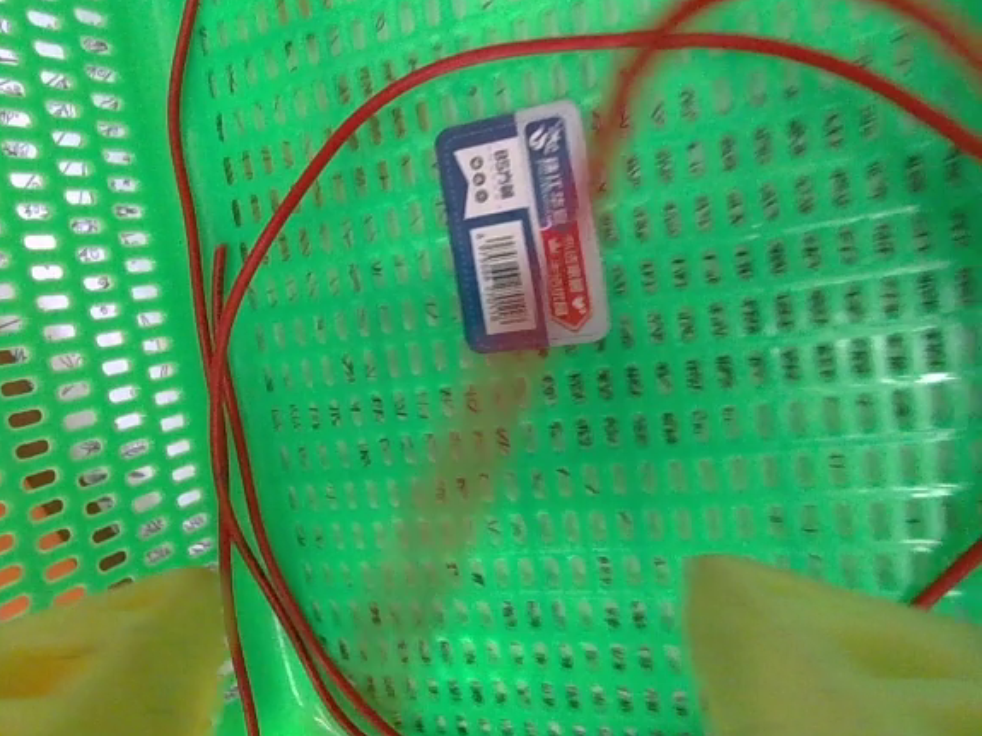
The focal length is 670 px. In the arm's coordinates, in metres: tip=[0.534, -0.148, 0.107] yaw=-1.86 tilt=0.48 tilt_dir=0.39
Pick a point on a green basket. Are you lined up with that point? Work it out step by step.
Green basket: at (487, 519)
Where the gripper would land: (548, 462)
Offset right in the picture ≈ -0.016 m
Offset up in the picture ≈ -0.016 m
Picture right, in the arm's axes = (cos(yaw), sin(yaw)) = (cos(-1.86), sin(-1.86)) = (-0.285, -0.958)
Picture up, in the arm's axes = (-sin(yaw), cos(yaw)) = (0.958, -0.285)
Move = offset right * picture right + offset up * picture up = -0.016 * (-0.285, -0.958) + (-0.016) * (0.958, -0.285) = (-0.011, 0.020) m
New position = tip + move = (0.534, -0.148) + (-0.011, 0.020) = (0.523, -0.128) m
Distance to move = sqrt((-0.011)^2 + 0.020^2) = 0.023 m
Lined up (within 0.02 m)? 0.023 >= 0.02, so no
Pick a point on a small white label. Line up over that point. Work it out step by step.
Small white label: at (501, 260)
Where the gripper would land: (548, 462)
Offset right in the picture ≈ -0.010 m
Offset up in the picture ≈ 0.050 m
Picture right, in the arm's axes = (cos(yaw), sin(yaw)) = (cos(-1.86), sin(-1.86)) = (-0.285, -0.958)
Picture up, in the arm's axes = (-sin(yaw), cos(yaw)) = (0.958, -0.285)
Move = offset right * picture right + offset up * picture up = -0.010 * (-0.285, -0.958) + 0.050 * (0.958, -0.285) = (0.051, -0.005) m
New position = tip + move = (0.534, -0.148) + (0.051, -0.005) = (0.585, -0.153) m
Distance to move = sqrt(0.051^2 + (-0.005)^2) = 0.051 m
Already lined up (within 0.02 m)? 0.051 >= 0.02, so no
